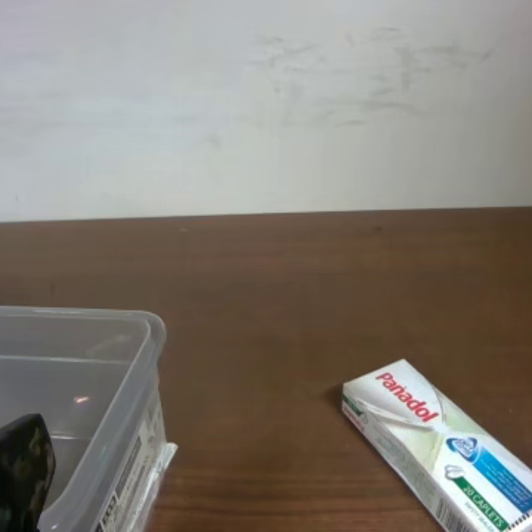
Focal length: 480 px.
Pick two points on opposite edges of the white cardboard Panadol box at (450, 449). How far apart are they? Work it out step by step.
Physical size: about 5.1 cm
Opposite edges: (414, 492), (474, 422)
Apparent size = sqrt((474 - 414)^2 + (492 - 422)^2) = 92 px
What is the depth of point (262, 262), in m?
0.517
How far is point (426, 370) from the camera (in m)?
0.360
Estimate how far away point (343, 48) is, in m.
0.529
